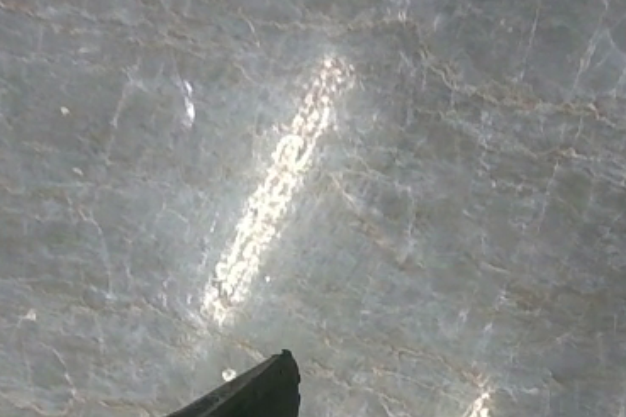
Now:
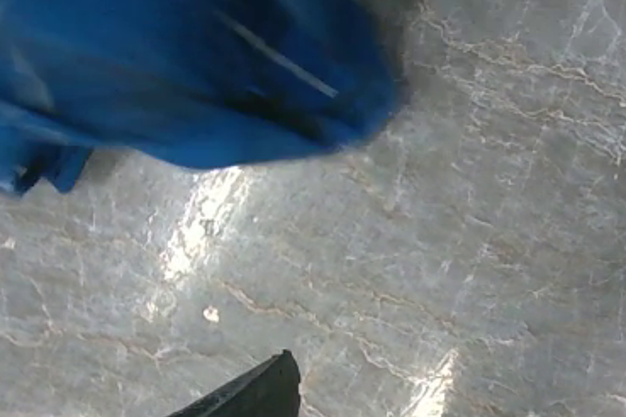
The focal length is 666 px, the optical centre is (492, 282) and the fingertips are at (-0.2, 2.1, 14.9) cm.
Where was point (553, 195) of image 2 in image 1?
[571, 237]
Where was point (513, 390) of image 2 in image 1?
out of view
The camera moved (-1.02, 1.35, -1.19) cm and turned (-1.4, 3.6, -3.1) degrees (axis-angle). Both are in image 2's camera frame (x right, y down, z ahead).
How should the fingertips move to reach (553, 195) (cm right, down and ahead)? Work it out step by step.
Match in image 1: (571, 237)
Lens distortion: small
Corrected for the turn = (571, 237) rotated by (1.4, -3.6, 3.1) degrees = (532, 224)
Shift in y = 224 − 195 = 29 px
Pixels from centre = 224 − 282 = -58 px
Depth = (focal length × move down − pixels from centre × move ahead) / shift = (666 × 1.35 − (-58) × (-1.19)) / 29 = (899.1 − 69.02) / 29 = 830.08 / 29 = 28.6 cm
Right of the camera = (x − centre x) × depth / focal length = (553 − 492) × 28.6 / 666 = 2.6 cm
Down from the camera = (y − centre y) × depth / focal length = (195 − 282) × 28.6 / 666 = -3.7 cm
Offset = (right, down, depth) − fingertips = (2.6, -3.7, 28.6) − (-0.2, 2.1, 14.9) = (2.8, -5.8, 13.7) cm
Between the fingers? no
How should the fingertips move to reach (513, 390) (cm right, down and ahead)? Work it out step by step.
Match in image 1: out of view, so can't triangulate
Estimated depth ≈ 31.2 cm
Right of the camera = (x − centre x) × depth / focal length = (513 − 492) × 31.2 / 666 = 1.0 cm
Down from the camera = (y − centre y) × depth / focal length = (390 − 282) × 31.2 / 666 = 5.1 cm
Offset = (right, down, depth) − fingertips = (1.0, 5.1, 31.2) − (-0.2, 2.1, 14.9) = (1.2, 3.0, 16.3) cm
Between the fingers? no
